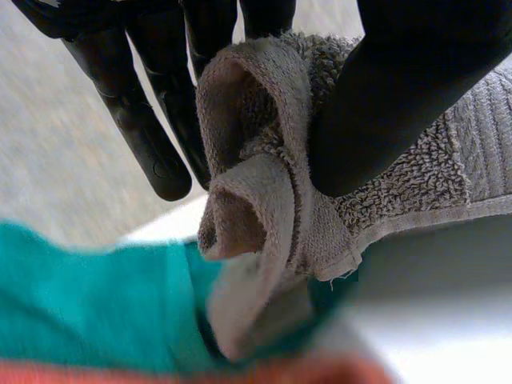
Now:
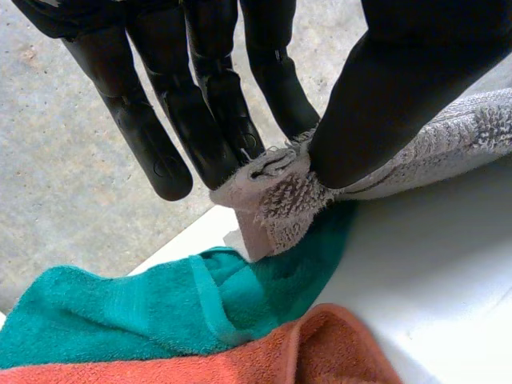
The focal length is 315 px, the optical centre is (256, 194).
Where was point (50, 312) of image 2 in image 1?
out of view
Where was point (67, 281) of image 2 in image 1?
[4, 245]
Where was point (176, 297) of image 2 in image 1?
[137, 292]
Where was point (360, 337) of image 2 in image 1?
out of view
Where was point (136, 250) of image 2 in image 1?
[118, 225]
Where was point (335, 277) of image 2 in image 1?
[354, 308]
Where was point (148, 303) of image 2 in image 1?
[98, 294]
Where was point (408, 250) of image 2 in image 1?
[468, 291]
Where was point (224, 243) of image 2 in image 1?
hidden
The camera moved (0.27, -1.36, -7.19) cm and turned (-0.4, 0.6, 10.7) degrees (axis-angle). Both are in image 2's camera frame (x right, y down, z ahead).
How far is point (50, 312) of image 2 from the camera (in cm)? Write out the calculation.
Same point in image 1: out of view, so can't triangulate
Depth ≈ 28.1 cm
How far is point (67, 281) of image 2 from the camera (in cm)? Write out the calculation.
Same point in image 1: (4, 245)
Lens distortion: small
Without the rotation = (4, 245) rotated by (0.4, -0.6, -10.7) degrees = (13, 290)
Shift in x = 13 - 67 = -54 px
Pixels from centre = 13 - 256 = -243 px
Depth = (focal length * move right - pixels from centre * move ahead) / shift = (315 * 0.27 - (-243) * (-7.19)) / (-54) = (85.05 - 1747.17) / (-54) = -1662.12 / (-54) = 30.8 cm
